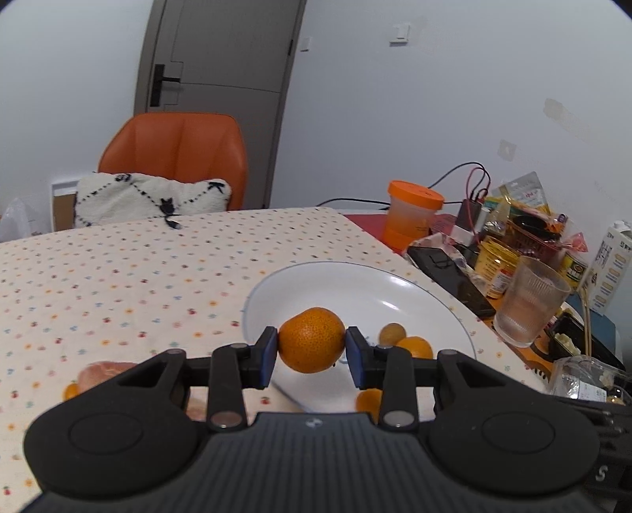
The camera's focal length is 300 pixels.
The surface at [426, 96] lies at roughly 86 centimeters from the camera.
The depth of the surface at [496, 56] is 60 centimeters.
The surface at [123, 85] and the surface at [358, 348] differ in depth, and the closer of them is the surface at [358, 348].
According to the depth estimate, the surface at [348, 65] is 113 centimeters from the camera.
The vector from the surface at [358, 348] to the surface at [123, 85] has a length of 168 centimeters.
